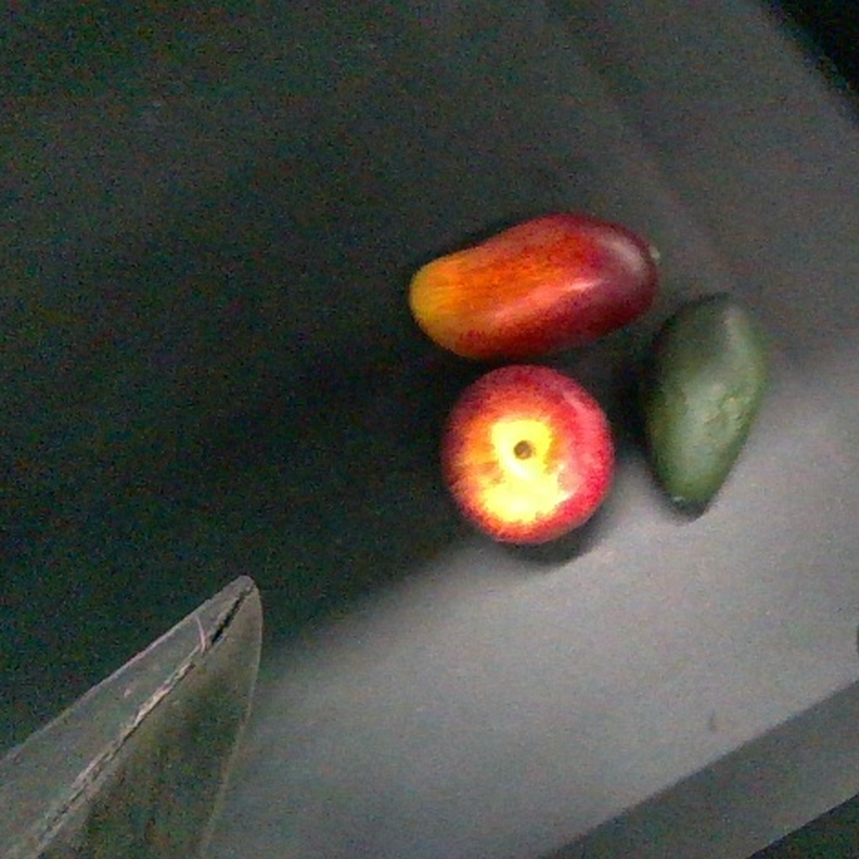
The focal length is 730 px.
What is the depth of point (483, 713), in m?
0.338
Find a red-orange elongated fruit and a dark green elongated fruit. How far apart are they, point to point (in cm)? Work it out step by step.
Red-orange elongated fruit: pixel (536, 286), depth ~ 33.0 cm
Dark green elongated fruit: pixel (700, 401), depth ~ 31.5 cm
Gap across the image ~ 8.8 cm
Depth gap = 33.0 - 31.5 = 1.5 cm
Distance = sqrt(gap across the image**2 + depth gap**2) = sqrt(8.8**2 + 1.5**2) = 8.9 cm
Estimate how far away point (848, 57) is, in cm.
41.0
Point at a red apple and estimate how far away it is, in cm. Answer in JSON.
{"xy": [527, 456], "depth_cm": 29.9}
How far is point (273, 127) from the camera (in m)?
0.439
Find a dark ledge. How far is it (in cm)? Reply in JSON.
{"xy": [792, 770], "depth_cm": 32.2}
